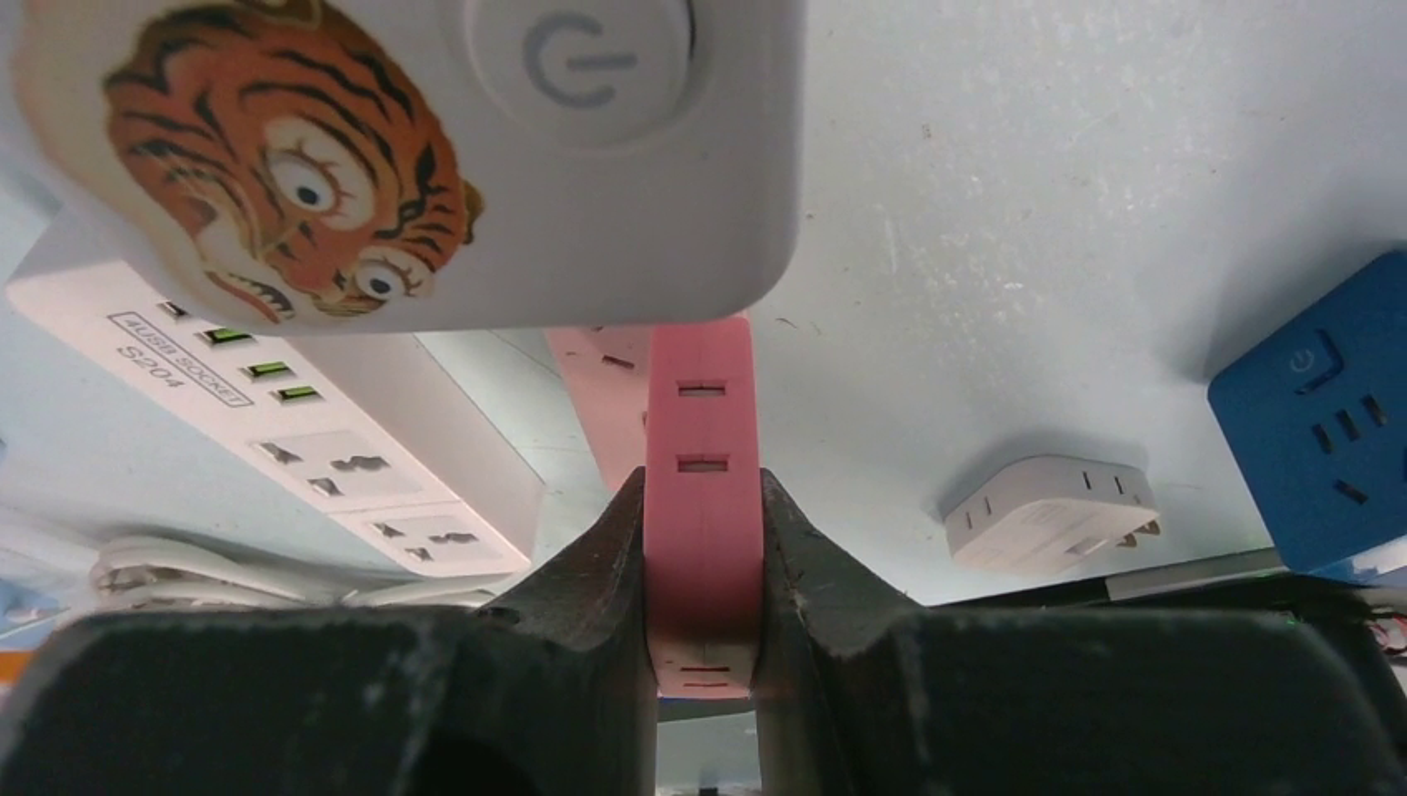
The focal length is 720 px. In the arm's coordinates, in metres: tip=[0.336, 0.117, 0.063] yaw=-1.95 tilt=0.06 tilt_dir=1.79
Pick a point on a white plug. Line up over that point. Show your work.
White plug: pixel (339, 410)
Spot straight below the gripper: (706, 482)
Gap right in the image ≈ -0.091 m
Gap up in the image ≈ -0.010 m (measured in the arm's xy plane; from this camera angle, the point appears above the landing spot)
Image right, in the arm's axes = (cos(yaw), sin(yaw)) = (cos(-1.95), sin(-1.95)) = (-0.370, -0.929)
Image up, in the arm's axes = (-sin(yaw), cos(yaw)) = (0.929, -0.370)
Move = gap right × image right + gap up × image up = -0.091 × (-0.370, -0.929) + (-0.010) × (0.929, -0.370) = (0.024, 0.088) m
Goal = tip + move = (0.336, 0.117) + (0.024, 0.088) = (0.360, 0.205) m
Distance to move = √(0.024² + 0.088²) = 0.091 m
Lined up before the move (within 0.02 m)? 0.091 ≥ 0.02, so no
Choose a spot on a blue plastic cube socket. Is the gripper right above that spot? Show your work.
Blue plastic cube socket: pixel (1306, 398)
Spot straight below the gripper: (706, 482)
Gap right in the image ≈ 0.149 m
Gap up in the image ≈ -0.010 m (measured in the arm's xy plane; from this camera angle, the point appears above the landing spot)
Image right, in the arm's axes = (cos(yaw), sin(yaw)) = (cos(-1.95), sin(-1.95)) = (-0.370, -0.929)
Image up, in the arm's axes = (-sin(yaw), cos(yaw)) = (0.929, -0.370)
Move = gap right × image right + gap up × image up = 0.149 × (-0.370, -0.929) + (-0.010) × (0.929, -0.370) = (-0.064, -0.135) m
Goal = tip + move = (0.336, 0.117) + (-0.064, -0.135) = (0.272, -0.018) m
Distance to move = √((-0.064)² + (-0.135)²) = 0.149 m
Lined up (within 0.02 m)? 0.149 ≥ 0.02, so no
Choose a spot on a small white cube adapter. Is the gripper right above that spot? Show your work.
Small white cube adapter: pixel (1062, 504)
Spot straight below the gripper: (706, 482)
Gap right in the image ≈ 0.117 m
Gap up in the image ≈ -0.081 m
Image right, in the arm's axes = (cos(yaw), sin(yaw)) = (cos(-1.95), sin(-1.95)) = (-0.370, -0.929)
Image up, in the arm's axes = (-sin(yaw), cos(yaw)) = (0.929, -0.370)
Move = gap right × image right + gap up × image up = 0.117 × (-0.370, -0.929) + (-0.081) × (0.929, -0.370) = (-0.119, -0.079) m
Goal = tip + move = (0.336, 0.117) + (-0.119, -0.079) = (0.217, 0.038) m
Distance to move = √((-0.119)² + (-0.079)²) = 0.143 m
Lined up (within 0.02 m)? 0.143 ≥ 0.02, so no
